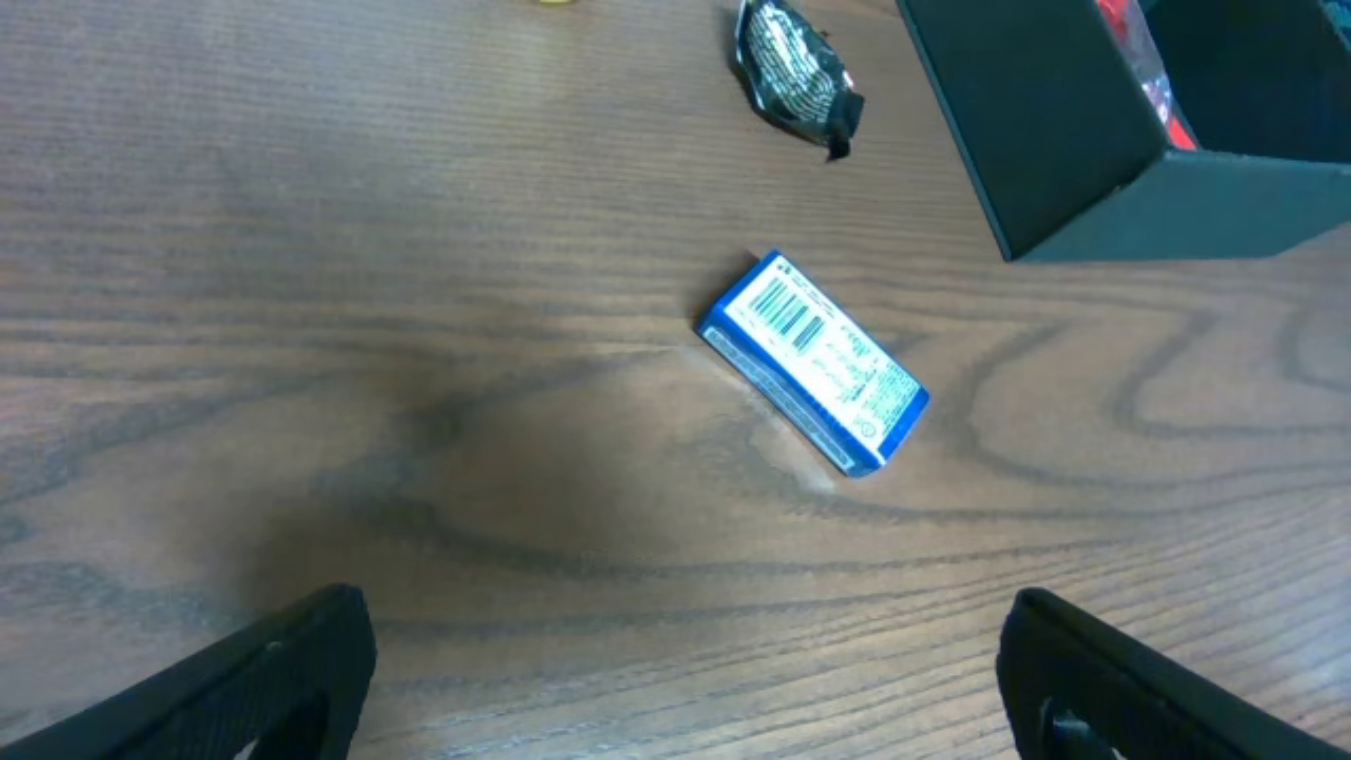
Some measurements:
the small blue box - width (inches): 1.5
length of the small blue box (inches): 3.0
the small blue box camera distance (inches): 8.9
